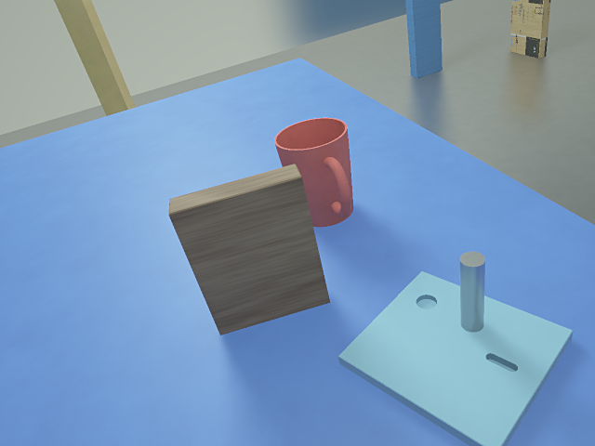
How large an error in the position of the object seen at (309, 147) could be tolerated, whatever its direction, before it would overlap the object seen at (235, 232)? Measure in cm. 6
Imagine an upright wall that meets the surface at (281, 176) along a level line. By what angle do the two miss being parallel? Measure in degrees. 90
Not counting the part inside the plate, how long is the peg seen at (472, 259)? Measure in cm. 6
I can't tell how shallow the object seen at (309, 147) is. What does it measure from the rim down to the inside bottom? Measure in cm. 8
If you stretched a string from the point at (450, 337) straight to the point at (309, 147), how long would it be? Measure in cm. 25
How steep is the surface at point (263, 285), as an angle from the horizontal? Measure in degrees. 90
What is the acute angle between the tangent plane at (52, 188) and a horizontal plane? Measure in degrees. 0
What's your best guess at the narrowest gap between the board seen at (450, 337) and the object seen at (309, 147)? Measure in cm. 9
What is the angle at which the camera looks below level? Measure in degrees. 33
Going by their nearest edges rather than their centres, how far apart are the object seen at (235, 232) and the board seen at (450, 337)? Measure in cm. 5
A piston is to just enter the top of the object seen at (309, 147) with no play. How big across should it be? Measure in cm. 7
